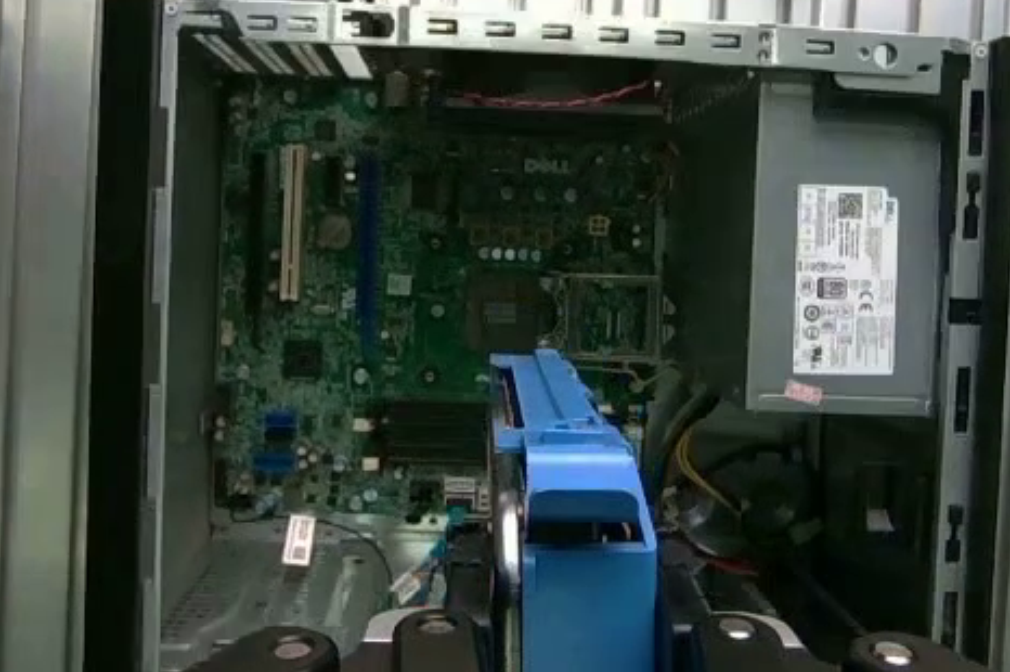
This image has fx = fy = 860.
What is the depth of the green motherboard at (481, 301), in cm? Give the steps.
True span ≈ 24.6 cm
Endpoints: (222, 293), (662, 307)
Span in the image = √((662 − 222)² + (307 − 293)²) = 440 px
Depth = focal length × true span / span in the image = 860 × 24.6 / 440 = 48.1 cm
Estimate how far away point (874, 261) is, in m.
0.35
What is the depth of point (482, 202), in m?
0.49
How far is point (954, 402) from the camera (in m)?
0.34
